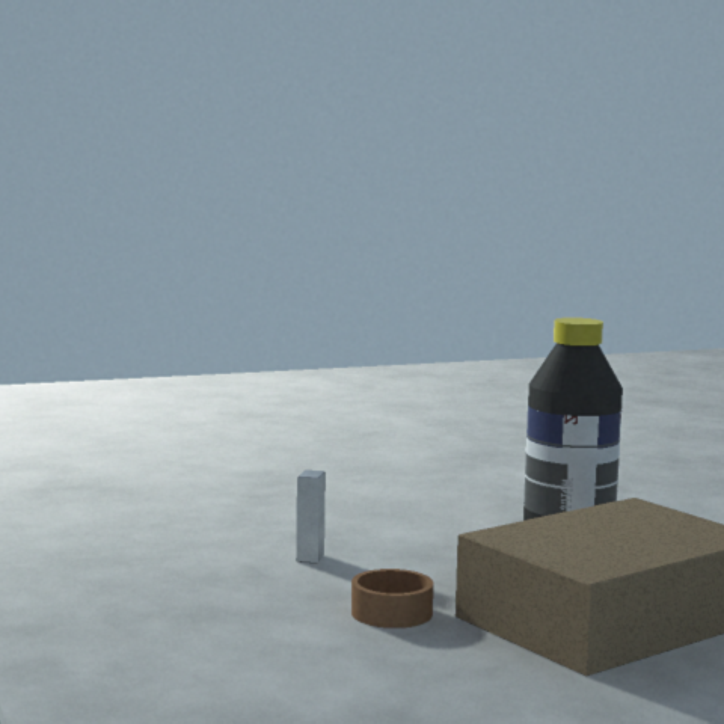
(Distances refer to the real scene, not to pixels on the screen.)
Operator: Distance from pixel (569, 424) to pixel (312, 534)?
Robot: 17.1 centimeters
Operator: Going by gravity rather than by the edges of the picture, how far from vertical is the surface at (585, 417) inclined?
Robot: 1 degree
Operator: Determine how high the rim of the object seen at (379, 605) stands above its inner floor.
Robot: 1.5 centimeters
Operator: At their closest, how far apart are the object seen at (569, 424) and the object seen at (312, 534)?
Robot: 13.7 centimeters
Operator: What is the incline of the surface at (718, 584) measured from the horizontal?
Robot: 90 degrees
